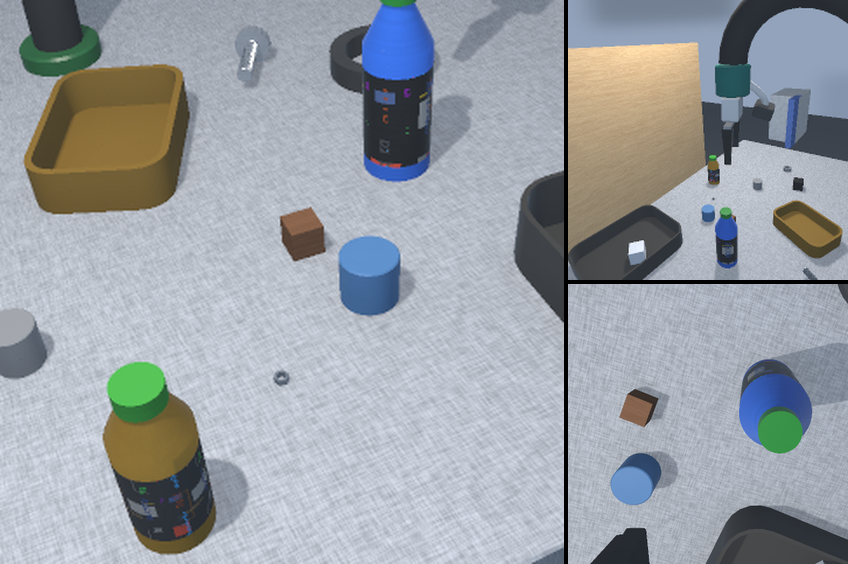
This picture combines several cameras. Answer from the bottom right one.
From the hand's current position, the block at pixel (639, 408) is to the left.
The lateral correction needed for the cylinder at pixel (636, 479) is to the left.
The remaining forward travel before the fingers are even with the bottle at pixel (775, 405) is 0.179 metres.
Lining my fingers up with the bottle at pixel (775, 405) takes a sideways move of 0.003 metres left.
